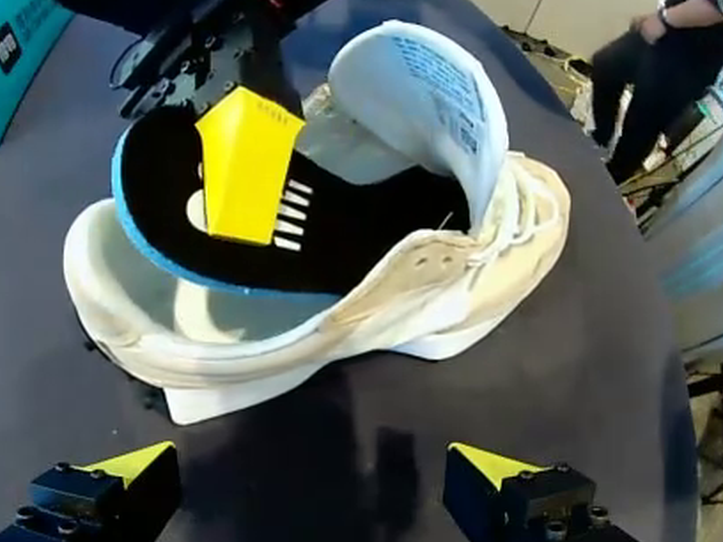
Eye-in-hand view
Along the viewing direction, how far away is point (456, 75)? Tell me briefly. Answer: The camera is 8.8 cm from point (456, 75).
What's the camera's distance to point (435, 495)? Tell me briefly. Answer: It's about 18.3 cm away.
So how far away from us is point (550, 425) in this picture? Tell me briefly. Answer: It's about 21.2 cm away.
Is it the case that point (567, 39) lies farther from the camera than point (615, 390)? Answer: Yes
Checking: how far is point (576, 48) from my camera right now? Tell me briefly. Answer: The camera is 199.5 cm from point (576, 48).
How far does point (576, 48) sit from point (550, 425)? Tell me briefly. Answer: It comes to 285.4 cm.
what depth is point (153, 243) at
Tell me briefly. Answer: Depth: 7.8 cm.
